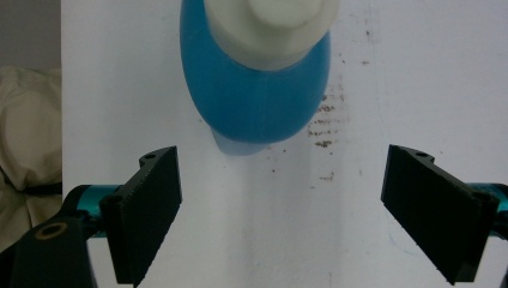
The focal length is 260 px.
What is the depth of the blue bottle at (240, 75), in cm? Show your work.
Actual size ~ 4.7 cm
Opposite edges: (182, 59), (321, 97)
Size in the image = sqrt((321 - 182)**2 + (97 - 59)**2) = 144 px
Distance from the camera = focal length * actual size / size in the image = 260 * 4.7 / 144 = 8.5 cm
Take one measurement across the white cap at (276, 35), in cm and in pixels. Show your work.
Actual size ~ 2.7 cm
Opposite edges: (212, 35), (322, 35)
Size in the image = 322 - 212 = 110 px
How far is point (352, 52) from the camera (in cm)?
26.5
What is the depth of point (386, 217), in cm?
26.1
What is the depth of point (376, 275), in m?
0.26
